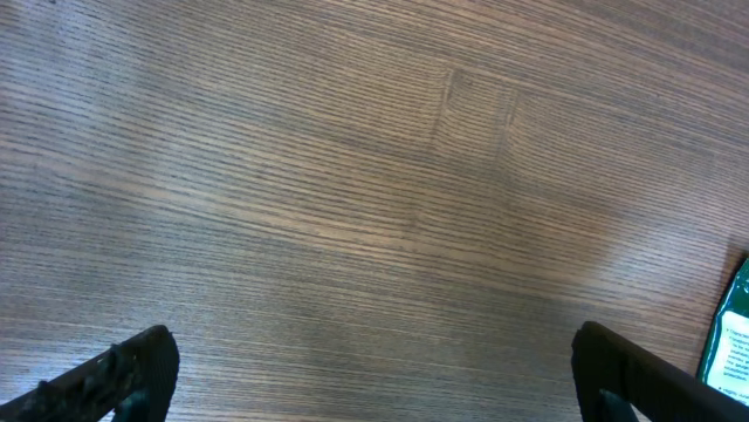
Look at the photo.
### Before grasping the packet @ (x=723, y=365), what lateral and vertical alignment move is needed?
Move the gripper 215 mm to the right and 115 mm down.

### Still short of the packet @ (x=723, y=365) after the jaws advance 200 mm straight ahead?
nope

